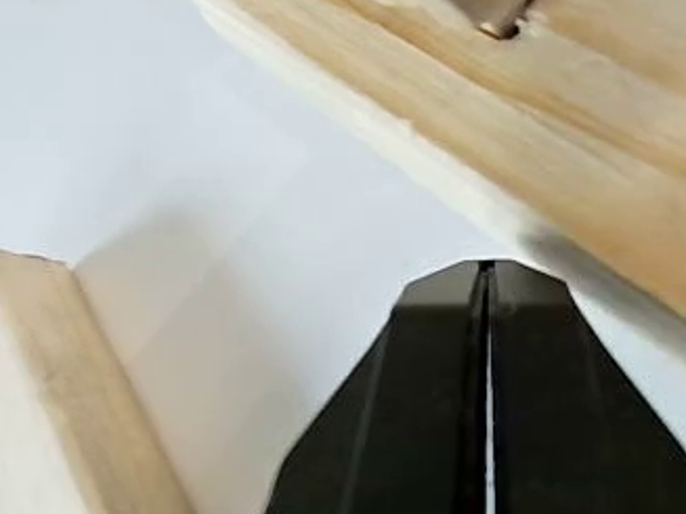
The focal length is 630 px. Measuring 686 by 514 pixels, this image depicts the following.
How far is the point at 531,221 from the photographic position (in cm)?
8.7

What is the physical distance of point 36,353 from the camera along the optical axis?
125mm

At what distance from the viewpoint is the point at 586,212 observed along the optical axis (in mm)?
81

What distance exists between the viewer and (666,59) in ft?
0.267

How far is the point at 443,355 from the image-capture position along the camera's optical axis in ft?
0.239

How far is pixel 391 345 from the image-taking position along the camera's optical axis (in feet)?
0.248

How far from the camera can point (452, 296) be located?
0.085 m

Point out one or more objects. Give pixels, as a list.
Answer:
- loose wooden leg (26, 485)

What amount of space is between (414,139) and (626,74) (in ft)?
0.113

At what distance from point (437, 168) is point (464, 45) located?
0.020 meters

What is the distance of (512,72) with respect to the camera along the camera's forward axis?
92 millimetres

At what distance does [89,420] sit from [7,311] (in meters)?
0.026

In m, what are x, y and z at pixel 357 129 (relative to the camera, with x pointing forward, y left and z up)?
(0.122, -0.003, 0.024)

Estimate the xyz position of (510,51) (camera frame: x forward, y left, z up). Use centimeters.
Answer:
(9.3, -2.5, 3.1)
